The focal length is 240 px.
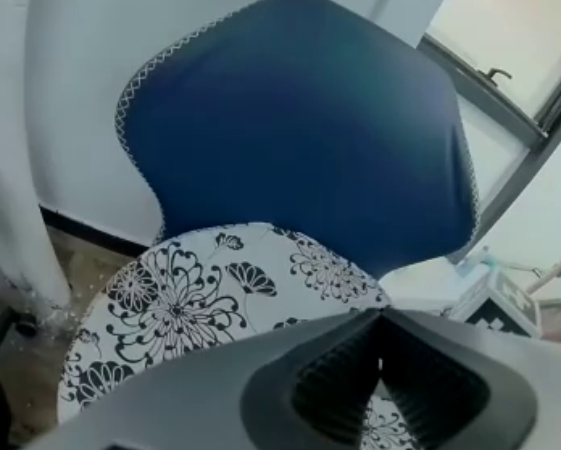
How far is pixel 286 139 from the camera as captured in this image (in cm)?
27.6

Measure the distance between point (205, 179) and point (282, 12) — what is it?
221mm

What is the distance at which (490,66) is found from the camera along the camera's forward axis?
21.22 inches

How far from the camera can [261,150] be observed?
28.6cm

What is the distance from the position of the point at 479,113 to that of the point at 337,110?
0.794 m

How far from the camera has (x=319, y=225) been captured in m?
0.340

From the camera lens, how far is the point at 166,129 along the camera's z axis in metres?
0.274

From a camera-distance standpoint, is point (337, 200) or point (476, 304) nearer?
point (476, 304)

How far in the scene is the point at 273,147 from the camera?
0.928 ft

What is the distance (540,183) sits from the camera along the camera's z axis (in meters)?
0.760

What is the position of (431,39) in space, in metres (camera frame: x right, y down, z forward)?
(0.407, -0.559, 0.496)

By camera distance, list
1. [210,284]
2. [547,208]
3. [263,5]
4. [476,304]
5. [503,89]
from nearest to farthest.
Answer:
[476,304] → [263,5] → [210,284] → [503,89] → [547,208]

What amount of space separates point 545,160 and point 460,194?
3.386 feet

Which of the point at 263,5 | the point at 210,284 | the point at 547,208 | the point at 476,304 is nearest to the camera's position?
the point at 476,304

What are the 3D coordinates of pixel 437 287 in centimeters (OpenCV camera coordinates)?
(73.2, 33.7, 101.0)

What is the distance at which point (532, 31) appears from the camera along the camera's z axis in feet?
1.280

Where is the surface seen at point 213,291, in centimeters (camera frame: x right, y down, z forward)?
(-8.4, 8.1, 31.8)

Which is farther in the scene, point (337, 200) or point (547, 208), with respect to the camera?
point (547, 208)

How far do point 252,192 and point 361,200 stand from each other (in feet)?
0.466

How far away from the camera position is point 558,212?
87.3 cm

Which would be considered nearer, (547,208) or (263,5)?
(263,5)

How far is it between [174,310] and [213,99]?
0.809ft

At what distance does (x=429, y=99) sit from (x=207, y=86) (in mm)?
269
